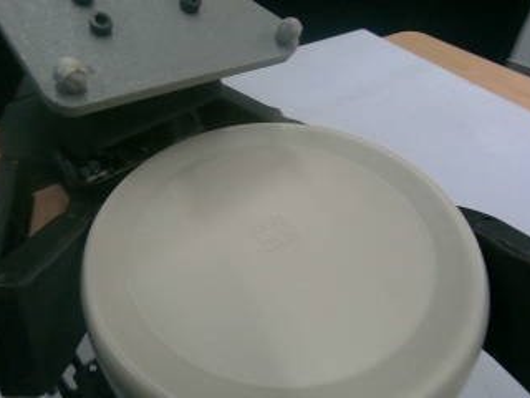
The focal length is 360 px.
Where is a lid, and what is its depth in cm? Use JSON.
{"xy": [284, 269], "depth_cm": 7.1}
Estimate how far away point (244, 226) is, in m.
0.078
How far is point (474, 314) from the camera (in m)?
0.063
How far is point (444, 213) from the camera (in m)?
0.078
